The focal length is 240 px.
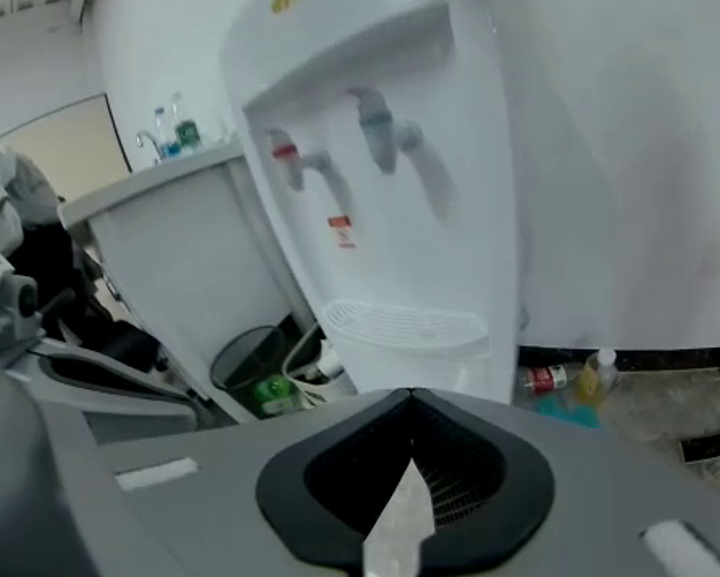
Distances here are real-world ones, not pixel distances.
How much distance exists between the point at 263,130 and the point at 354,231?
157 millimetres

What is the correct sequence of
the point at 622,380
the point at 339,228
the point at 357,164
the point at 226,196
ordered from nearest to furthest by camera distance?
1. the point at 357,164
2. the point at 339,228
3. the point at 622,380
4. the point at 226,196

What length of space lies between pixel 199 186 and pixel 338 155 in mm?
571

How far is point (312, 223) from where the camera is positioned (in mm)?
303

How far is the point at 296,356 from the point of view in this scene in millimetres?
675

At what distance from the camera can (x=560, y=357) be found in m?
0.489

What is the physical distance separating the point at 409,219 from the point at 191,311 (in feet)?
2.160

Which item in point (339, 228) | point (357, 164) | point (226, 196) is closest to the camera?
point (357, 164)

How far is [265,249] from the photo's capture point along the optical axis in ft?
2.572

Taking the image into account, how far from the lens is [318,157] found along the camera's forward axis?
0.237 m

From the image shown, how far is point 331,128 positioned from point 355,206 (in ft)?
0.274

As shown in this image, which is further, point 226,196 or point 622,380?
point 226,196

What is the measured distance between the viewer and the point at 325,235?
304mm

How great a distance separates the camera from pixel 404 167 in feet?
0.647

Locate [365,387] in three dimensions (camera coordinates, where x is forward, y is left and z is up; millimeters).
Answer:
(465, -7, -190)

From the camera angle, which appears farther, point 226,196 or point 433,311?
point 226,196

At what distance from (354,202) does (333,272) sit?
0.367 feet

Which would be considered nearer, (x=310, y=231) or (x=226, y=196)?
(x=310, y=231)

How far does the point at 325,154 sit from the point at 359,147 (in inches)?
1.71

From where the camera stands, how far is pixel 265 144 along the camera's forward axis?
25.1cm

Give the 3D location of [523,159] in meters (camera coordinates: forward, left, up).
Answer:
(0.311, -0.266, 0.215)

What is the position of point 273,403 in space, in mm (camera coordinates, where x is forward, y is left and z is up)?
(716, 266, -343)

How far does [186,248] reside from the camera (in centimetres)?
59.8
